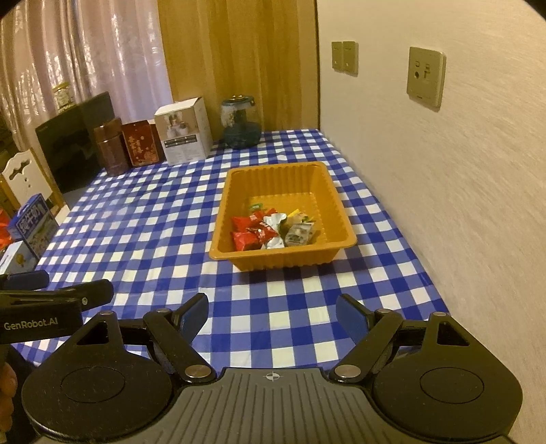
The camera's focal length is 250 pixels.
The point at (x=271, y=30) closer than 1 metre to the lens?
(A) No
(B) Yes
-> (B)
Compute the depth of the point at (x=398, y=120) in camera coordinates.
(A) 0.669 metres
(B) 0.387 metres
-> (B)
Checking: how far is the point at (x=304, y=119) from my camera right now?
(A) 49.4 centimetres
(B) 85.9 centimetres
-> (B)
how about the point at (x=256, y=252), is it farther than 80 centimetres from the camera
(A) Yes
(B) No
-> (B)
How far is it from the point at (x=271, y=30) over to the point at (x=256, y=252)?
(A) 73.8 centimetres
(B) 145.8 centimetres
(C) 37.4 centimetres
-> (A)
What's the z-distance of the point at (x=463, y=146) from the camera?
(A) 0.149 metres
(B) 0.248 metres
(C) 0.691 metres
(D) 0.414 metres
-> (B)
